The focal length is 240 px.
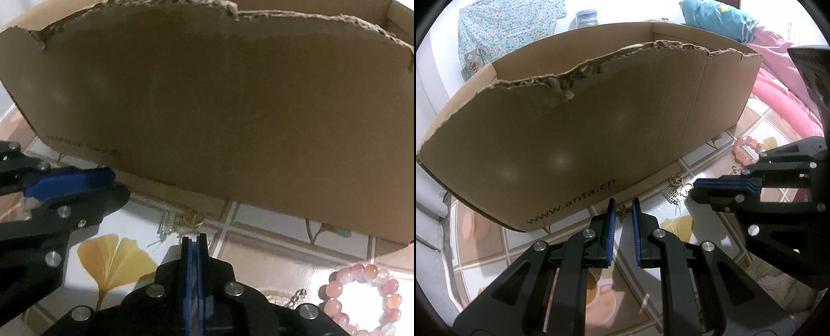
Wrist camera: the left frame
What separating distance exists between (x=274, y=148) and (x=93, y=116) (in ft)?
0.302

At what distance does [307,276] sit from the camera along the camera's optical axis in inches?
4.48

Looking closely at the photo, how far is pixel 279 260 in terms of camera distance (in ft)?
0.396

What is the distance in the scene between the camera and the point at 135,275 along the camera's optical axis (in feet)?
0.386

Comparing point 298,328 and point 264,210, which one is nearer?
point 298,328

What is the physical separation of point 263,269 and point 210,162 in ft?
0.209

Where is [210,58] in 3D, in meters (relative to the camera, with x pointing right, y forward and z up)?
(0.001, 0.071, 0.035)

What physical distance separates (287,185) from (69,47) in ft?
0.386

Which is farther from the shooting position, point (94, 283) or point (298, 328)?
point (94, 283)

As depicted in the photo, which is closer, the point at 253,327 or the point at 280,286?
the point at 253,327

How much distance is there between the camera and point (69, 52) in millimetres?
81

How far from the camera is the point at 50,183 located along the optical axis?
0.113 meters

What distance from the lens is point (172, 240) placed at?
129 mm

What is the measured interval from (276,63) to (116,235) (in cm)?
12.3

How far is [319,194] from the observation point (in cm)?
10.9

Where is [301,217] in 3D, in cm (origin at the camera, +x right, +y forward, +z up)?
(5.6, 13.2, -2.9)

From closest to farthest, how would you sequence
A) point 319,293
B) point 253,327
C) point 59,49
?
point 253,327, point 59,49, point 319,293

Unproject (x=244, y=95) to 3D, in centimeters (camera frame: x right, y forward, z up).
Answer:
(1.3, 7.9, 2.5)

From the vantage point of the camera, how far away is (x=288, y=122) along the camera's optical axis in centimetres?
8.2

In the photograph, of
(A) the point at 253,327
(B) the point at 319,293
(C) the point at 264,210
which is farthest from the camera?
(C) the point at 264,210

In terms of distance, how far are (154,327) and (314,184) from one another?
9.0cm

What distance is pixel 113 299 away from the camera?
4.30 inches

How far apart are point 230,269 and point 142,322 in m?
0.043
